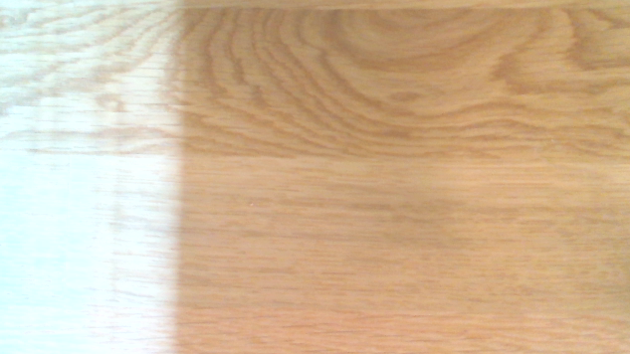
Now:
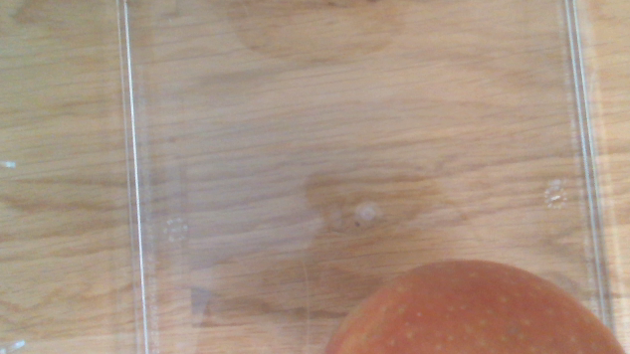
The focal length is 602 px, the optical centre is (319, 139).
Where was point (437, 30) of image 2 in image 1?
out of view
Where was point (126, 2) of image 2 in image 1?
out of view
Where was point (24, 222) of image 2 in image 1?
[615, 51]
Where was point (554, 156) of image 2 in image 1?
out of view
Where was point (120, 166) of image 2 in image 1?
out of view
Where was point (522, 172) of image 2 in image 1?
out of view
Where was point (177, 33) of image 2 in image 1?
out of view
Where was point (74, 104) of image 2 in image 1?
out of view
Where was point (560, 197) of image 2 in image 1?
out of view
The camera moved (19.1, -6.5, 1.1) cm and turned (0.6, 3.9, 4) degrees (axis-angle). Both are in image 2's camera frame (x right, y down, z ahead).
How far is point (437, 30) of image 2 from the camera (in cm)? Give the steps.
Same point in image 1: out of view, so can't triangulate
Depth by eye: about 21.5 cm
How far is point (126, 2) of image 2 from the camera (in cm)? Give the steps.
Same point in image 1: out of view, so can't triangulate
Depth by eye: about 21.9 cm
